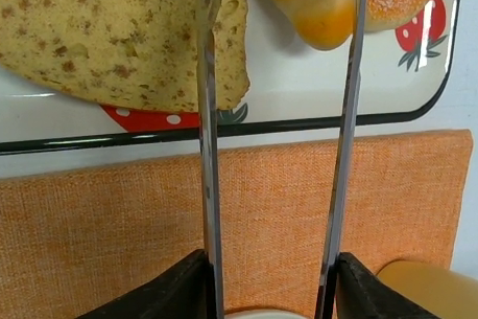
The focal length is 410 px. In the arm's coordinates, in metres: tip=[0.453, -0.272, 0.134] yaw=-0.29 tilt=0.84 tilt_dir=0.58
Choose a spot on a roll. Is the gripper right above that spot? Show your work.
Roll: at (311, 1)
Where the gripper would land: (171, 202)
Gap right in the picture ≈ 0.066 m
Gap up in the picture ≈ 0.103 m
Picture right, in the arm's axes = (cos(yaw), sin(yaw)) = (cos(-0.29), sin(-0.29)) = (0.958, -0.286)
Picture up, in the arm's axes = (-sin(yaw), cos(yaw)) = (0.286, 0.958)
Move = gap right · picture right + gap up · picture up = 0.066 · (0.958, -0.286) + 0.103 · (0.286, 0.958) = (0.093, 0.080) m
Target = tip + move = (0.453, -0.272) + (0.093, 0.080) = (0.546, -0.192) m
Length of the move = √(0.093² + 0.080²) = 0.123 m
Lined up (within 0.02 m)? 0.123 ≥ 0.02, so no
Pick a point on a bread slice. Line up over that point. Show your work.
Bread slice: at (97, 22)
Where the gripper would land: (171, 202)
Gap right in the picture ≈ -0.033 m
Gap up in the picture ≈ 0.087 m
Picture right, in the arm's axes = (cos(yaw), sin(yaw)) = (cos(-0.29), sin(-0.29)) = (0.958, -0.286)
Picture up, in the arm's axes = (-sin(yaw), cos(yaw)) = (0.286, 0.958)
Move = gap right · picture right + gap up · picture up = -0.033 · (0.958, -0.286) + 0.087 · (0.286, 0.958) = (-0.007, 0.093) m
Target = tip + move = (0.453, -0.272) + (-0.007, 0.093) = (0.446, -0.179) m
Length of the move = √((-0.007)² + 0.093²) = 0.093 m
Lined up before moving (within 0.02 m)? 0.093 ≥ 0.02, so no
